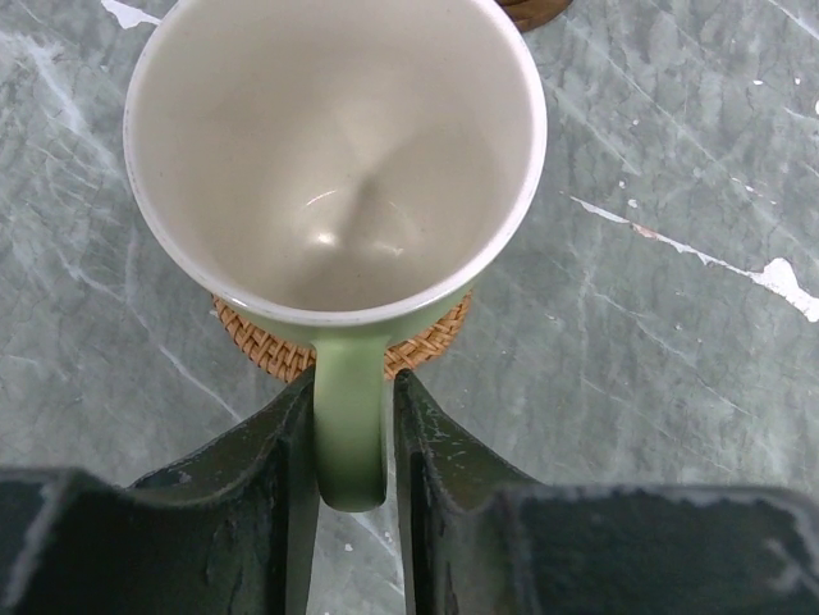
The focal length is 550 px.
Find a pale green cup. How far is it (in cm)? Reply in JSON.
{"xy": [337, 118], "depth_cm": 15.4}
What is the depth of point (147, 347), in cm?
20.4
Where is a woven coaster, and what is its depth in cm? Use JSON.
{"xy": [283, 359], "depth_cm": 20.0}
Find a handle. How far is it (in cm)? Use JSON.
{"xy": [348, 393], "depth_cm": 11.5}
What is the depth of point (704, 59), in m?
0.235
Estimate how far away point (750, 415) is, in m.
0.207
